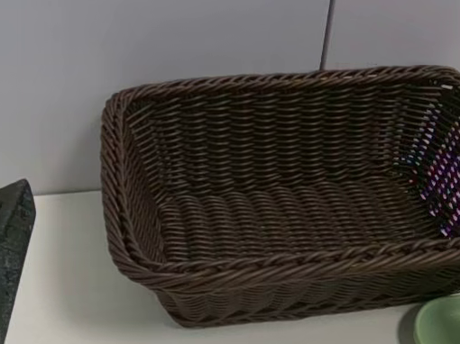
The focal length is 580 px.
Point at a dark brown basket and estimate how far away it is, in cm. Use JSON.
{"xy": [294, 178], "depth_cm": 51.4}
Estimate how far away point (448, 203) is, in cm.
47.1
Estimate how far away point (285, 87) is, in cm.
46.1
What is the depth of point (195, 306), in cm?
38.4
